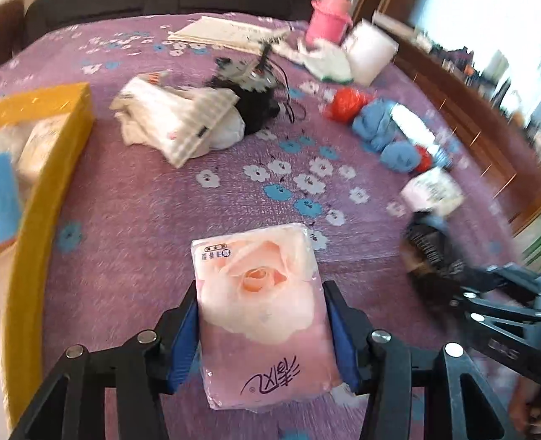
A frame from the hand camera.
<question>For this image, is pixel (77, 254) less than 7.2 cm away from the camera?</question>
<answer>No.</answer>
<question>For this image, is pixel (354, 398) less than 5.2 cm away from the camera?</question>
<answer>No.</answer>
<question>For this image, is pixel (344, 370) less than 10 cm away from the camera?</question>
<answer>Yes.</answer>
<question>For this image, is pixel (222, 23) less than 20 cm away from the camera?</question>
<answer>No.</answer>
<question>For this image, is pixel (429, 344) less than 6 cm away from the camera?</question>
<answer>No.</answer>
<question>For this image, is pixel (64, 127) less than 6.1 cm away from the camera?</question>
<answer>No.</answer>
